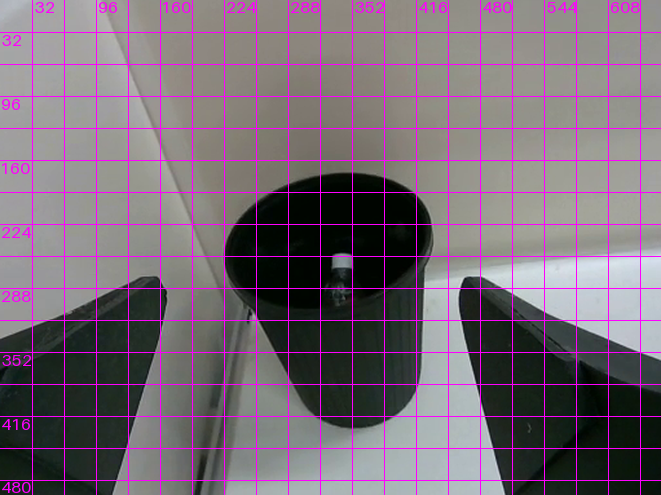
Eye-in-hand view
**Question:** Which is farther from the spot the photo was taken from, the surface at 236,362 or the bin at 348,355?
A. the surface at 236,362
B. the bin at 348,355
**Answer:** A

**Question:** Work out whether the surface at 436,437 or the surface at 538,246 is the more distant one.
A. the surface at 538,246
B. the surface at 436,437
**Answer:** A

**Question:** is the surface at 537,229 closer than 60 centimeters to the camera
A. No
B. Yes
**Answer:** A

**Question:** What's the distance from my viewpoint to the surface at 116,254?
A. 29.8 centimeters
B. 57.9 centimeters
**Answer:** B

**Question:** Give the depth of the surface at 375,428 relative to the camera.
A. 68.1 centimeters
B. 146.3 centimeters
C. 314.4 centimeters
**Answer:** A

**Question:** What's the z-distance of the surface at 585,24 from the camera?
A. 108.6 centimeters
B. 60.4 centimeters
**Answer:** B

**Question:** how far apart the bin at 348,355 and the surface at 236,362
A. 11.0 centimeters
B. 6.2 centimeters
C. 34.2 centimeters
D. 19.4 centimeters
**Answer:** C

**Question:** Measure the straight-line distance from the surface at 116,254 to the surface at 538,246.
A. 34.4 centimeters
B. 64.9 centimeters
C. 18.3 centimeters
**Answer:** B

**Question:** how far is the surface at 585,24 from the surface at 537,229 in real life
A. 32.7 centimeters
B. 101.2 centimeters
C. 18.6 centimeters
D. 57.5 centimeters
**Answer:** A

